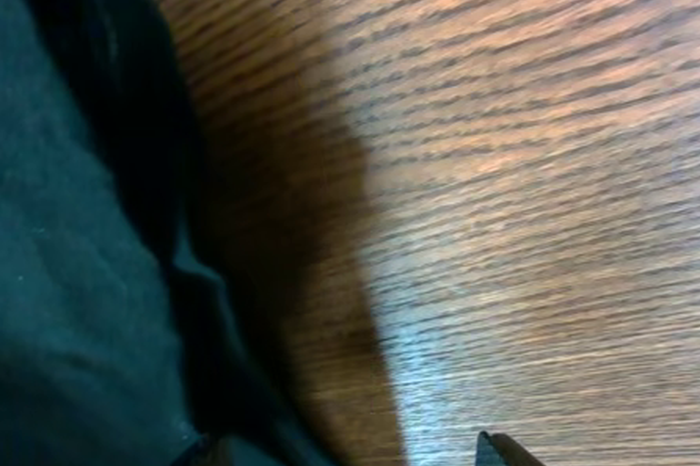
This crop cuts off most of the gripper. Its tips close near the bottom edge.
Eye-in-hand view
Depth aside, aligning with the dark fabric @ (10, 302) needs a move of 3.8 in to the left and 0.2 in up.
